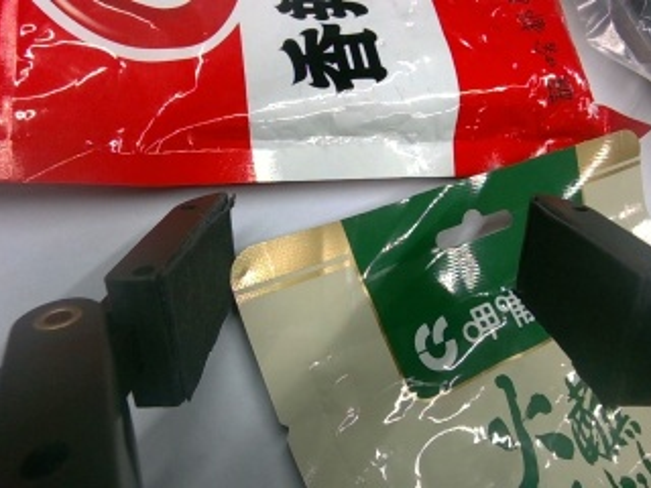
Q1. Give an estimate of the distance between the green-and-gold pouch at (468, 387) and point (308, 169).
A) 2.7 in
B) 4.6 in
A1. A)

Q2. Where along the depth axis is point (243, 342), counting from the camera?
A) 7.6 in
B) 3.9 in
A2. B)

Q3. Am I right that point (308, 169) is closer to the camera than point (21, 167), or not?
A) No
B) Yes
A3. A)

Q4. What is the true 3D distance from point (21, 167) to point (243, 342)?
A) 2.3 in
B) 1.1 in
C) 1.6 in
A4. A)

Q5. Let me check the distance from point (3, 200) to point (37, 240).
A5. 0.5 in

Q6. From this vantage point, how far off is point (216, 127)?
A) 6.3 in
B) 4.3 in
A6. B)

